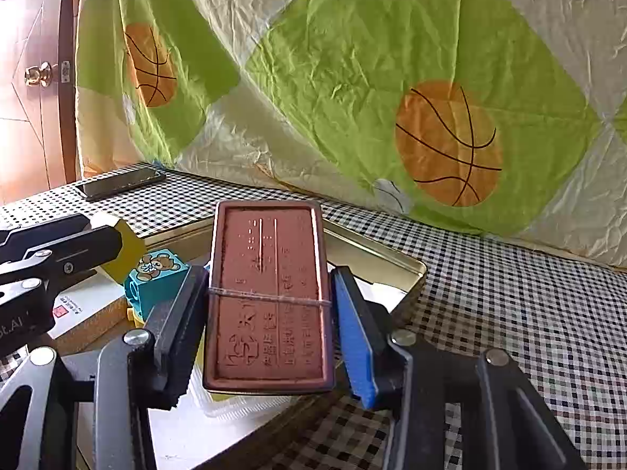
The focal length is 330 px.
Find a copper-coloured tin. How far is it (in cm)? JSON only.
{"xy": [268, 336], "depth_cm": 9.8}
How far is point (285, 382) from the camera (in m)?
0.089
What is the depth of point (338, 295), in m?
0.105
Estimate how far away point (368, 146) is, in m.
0.429
